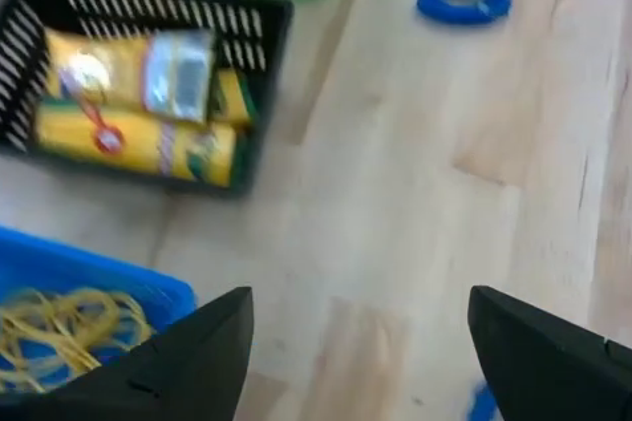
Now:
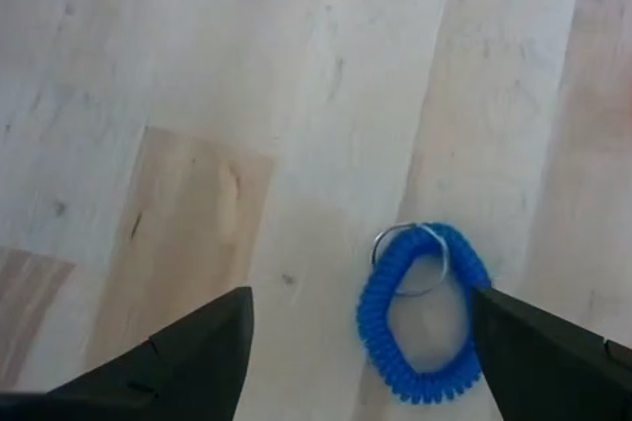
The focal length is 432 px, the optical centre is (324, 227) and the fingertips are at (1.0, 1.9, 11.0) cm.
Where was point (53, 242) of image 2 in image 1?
[276, 367]
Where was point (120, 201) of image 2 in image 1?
[316, 342]
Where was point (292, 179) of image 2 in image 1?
[422, 336]
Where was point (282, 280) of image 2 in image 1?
[415, 402]
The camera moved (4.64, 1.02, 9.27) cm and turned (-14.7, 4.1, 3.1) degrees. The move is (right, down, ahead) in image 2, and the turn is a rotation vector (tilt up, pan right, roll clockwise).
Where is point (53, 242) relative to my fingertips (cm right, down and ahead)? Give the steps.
In image 1: (276, 367)
Lens distortion: small
Corrected for the turn = (276, 367) rotated by (14.7, -4.1, -3.1) degrees = (252, 255)
Disparity in x = 252 - 53 = 199 px
Pixels from centre = 252 - 324 = -72 px
Depth = (focal length × move right - pixels from centre × move ahead) / disparity = (432 × 4.64 - (-72) × 9.27) / 199 = (2004.48 - (-667.44)) / 199 = 2671.92 / 199 = 13.4 cm
Right of the camera = (x - centre x) × depth / focal length = (53 - 324) × 13.4 / 432 = -8.4 cm
Down from the camera = (y - centre y) × depth / focal length = (242 - 227) × 13.4 / 432 = 0.5 cm
Offset = (right, down, depth) - fingertips = (-8.4, 0.5, 13.4) - (1.0, 1.9, 11.0) = (-9.4, -1.4, 2.4) cm
Between the fingers? no
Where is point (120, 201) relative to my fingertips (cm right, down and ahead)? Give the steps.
In image 1: (316, 342)
Lens distortion: small
Corrected for the turn = (316, 342) rotated by (14.7, -4.1, -3.1) degrees = (289, 230)
Disparity in x = 289 - 120 = 169 px
Pixels from centre = 289 - 324 = -35 px
Depth = (focal length × move right - pixels from centre × move ahead) / disparity = (432 × 4.64 - (-35) × 9.27) / 169 = (2004.48 - (-324.45)) / 169 = 2328.93 / 169 = 13.8 cm
Right of the camera = (x - centre x) × depth / focal length = (120 - 324) × 13.8 / 432 = -6.5 cm
Down from the camera = (y - centre y) × depth / focal length = (201 - 227) × 13.8 / 432 = -0.8 cm
Offset = (right, down, depth) - fingertips = (-6.5, -0.8, 13.8) - (1.0, 1.9, 11.0) = (-7.5, -2.7, 2.8) cm
Between the fingers? no
